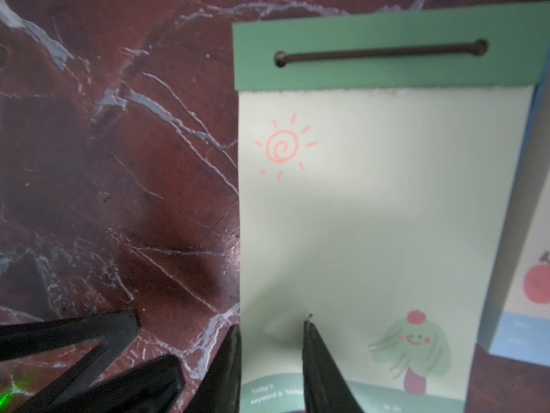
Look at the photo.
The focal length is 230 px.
If every pixel's x is replaced by the image width minus x, which side of the dark green header near x=518, y=28 does the small red sun doodle near x=282, y=145 land on, right or left?
A: left
B: right
-> B
To move the view from the dark green header near x=518, y=28 over to the small red sun doodle near x=282, y=145, should the frame pan right or left?
A: left
B: right
-> A
If pixel rows were numbered from the bottom of the photo upward, which of the dark green header near x=518, y=28 or the small red sun doodle near x=282, y=145 would sit on a lower-numbered row?
A: the dark green header
B: the small red sun doodle
-> B
